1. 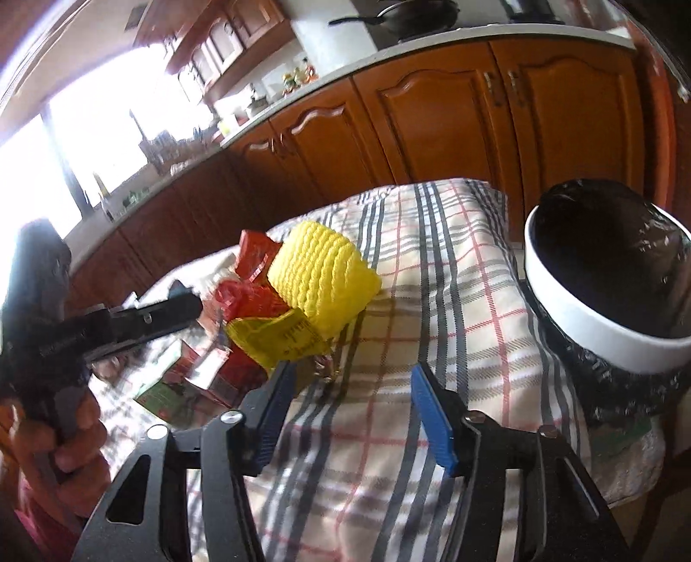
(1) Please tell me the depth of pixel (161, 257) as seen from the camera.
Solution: 104.4 cm.
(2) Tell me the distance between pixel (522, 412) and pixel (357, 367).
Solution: 11.1 cm.
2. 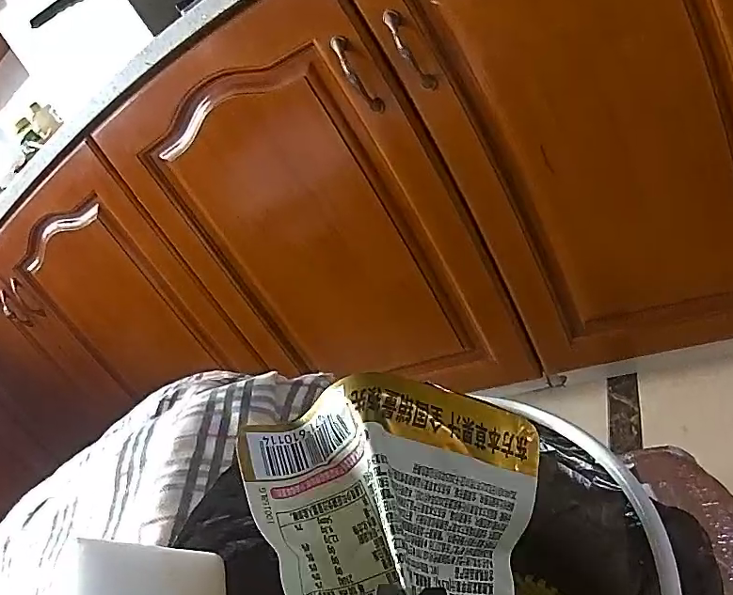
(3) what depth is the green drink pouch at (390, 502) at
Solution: 12.6 cm.
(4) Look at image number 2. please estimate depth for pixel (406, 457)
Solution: 13.4 cm.
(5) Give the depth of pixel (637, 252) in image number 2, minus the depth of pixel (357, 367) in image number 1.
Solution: 53.4 cm.
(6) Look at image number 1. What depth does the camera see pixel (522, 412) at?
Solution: 10.5 cm.
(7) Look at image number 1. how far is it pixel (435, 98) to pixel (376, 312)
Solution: 72.9 cm.
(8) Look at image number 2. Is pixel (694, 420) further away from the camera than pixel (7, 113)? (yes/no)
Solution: No.
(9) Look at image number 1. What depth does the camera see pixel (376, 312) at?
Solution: 21.1 cm.
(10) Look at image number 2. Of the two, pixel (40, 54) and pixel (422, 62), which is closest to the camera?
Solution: Pixel (422, 62).
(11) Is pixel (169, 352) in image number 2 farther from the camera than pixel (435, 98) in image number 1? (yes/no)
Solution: Yes.
